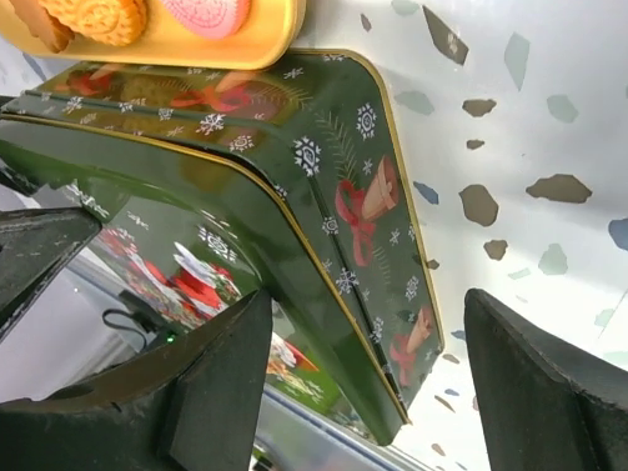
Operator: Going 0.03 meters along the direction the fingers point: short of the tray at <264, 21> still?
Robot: Yes
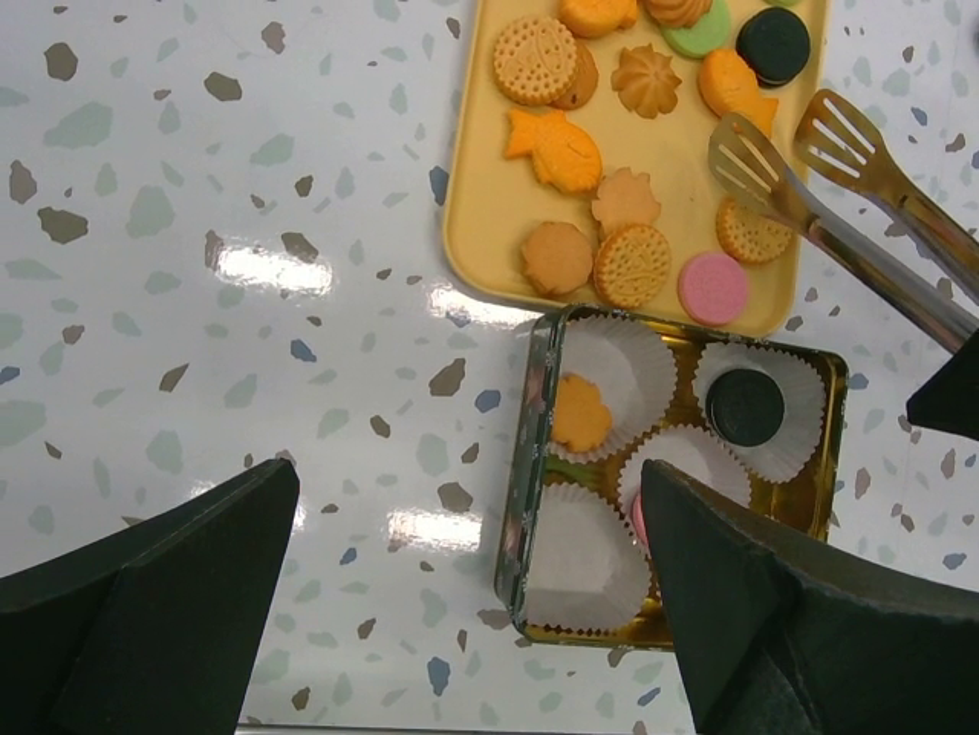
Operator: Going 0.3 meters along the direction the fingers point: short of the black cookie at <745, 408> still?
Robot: No
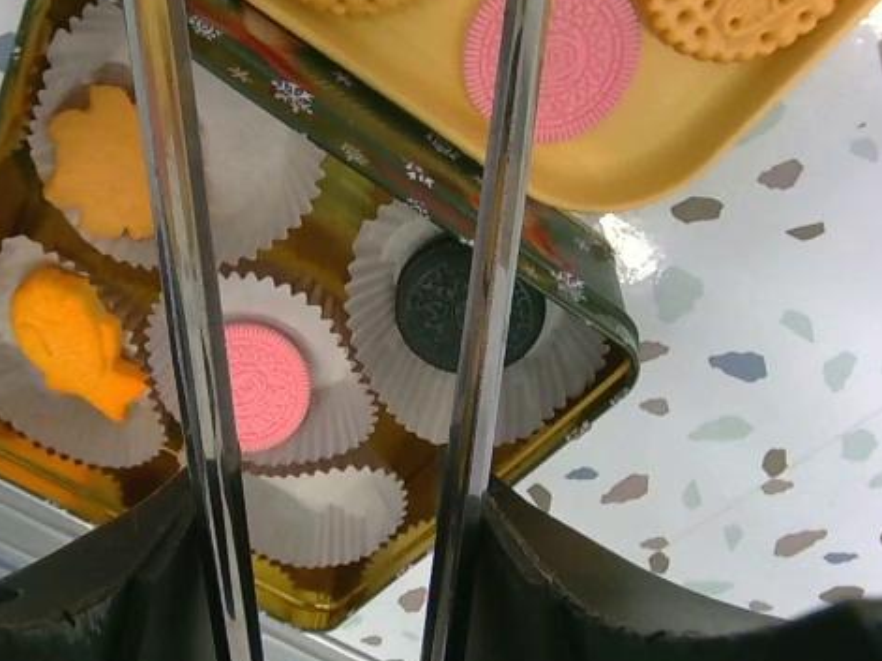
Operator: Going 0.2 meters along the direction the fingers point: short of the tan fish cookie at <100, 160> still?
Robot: No
